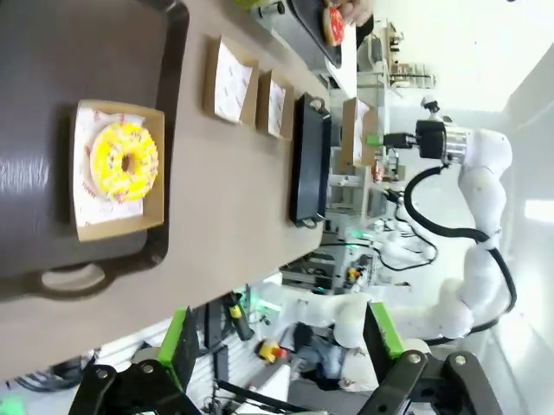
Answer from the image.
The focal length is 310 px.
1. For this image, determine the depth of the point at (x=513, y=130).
327.7 cm
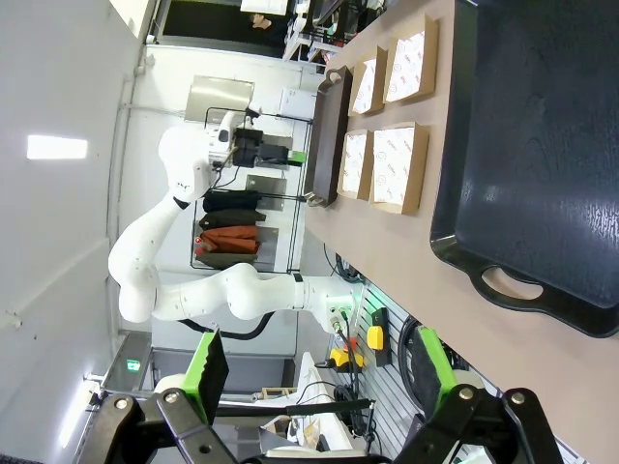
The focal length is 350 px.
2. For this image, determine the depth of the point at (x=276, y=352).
483.3 cm
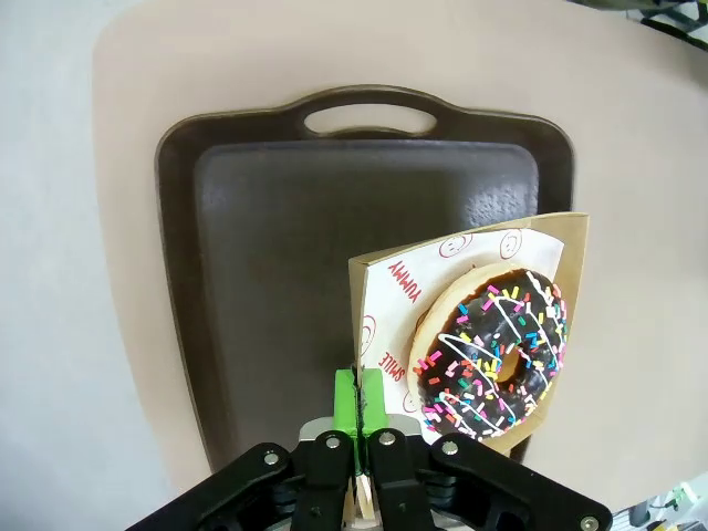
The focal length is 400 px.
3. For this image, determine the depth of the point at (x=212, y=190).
26.8 cm
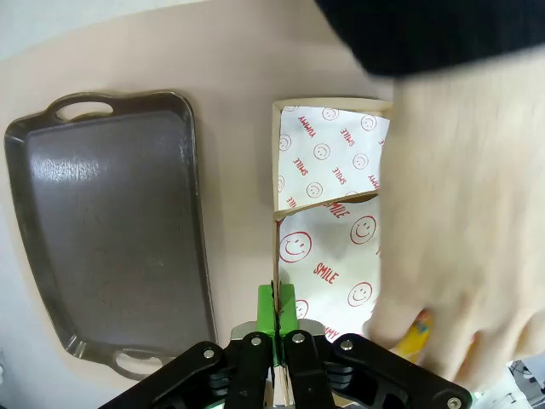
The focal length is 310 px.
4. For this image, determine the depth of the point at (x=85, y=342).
42.4 cm
